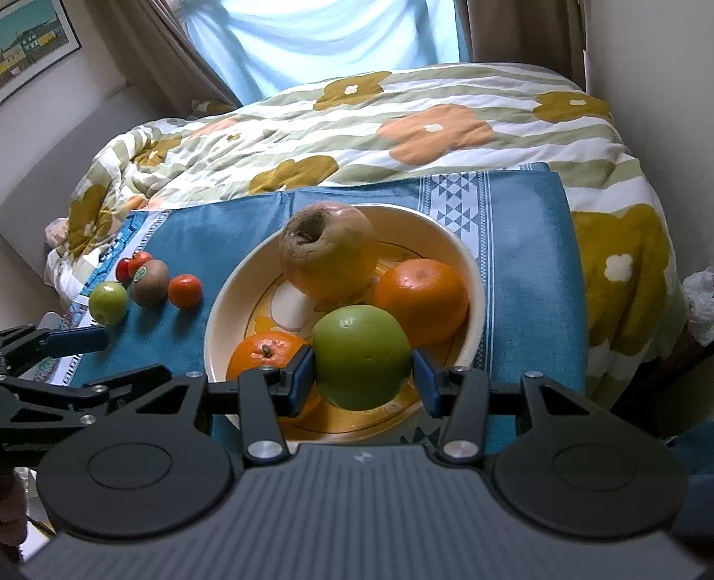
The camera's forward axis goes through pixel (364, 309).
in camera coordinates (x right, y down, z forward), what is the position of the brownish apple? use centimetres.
(-2.1, -2.2, 21.7)
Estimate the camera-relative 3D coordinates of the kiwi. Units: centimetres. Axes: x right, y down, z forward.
(-23.0, 1.2, 31.1)
